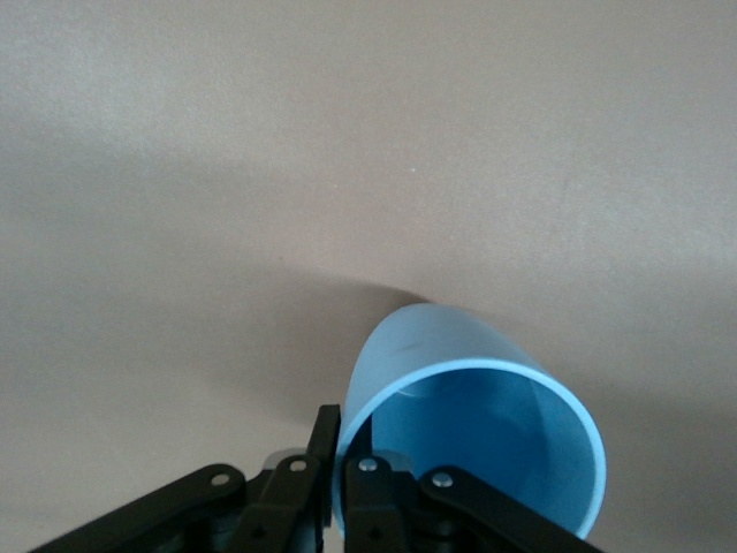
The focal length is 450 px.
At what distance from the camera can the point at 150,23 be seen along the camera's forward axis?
0.198 m

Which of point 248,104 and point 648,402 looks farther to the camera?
point 648,402

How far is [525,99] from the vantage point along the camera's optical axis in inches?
8.07

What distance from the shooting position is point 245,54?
0.659ft

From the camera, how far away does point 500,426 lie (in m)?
0.192

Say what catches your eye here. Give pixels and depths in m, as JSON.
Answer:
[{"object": "blue cup", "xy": [461, 391], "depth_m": 0.224}]

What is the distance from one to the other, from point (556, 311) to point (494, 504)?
0.461 feet

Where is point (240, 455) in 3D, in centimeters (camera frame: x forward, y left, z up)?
(23.6, 7.0, -9.3)

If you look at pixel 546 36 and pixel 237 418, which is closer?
pixel 546 36

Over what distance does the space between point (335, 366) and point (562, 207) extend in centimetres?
13.6

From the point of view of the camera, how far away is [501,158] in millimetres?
209

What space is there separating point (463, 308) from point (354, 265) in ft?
0.191

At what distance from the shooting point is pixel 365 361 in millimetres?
173

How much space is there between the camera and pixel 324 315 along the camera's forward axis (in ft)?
0.731

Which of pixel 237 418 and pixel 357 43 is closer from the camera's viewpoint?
pixel 357 43

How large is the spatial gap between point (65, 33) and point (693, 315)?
0.327 meters

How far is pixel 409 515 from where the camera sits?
0.352 feet

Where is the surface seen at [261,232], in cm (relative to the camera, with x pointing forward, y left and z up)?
(21.5, 5.3, 2.4)
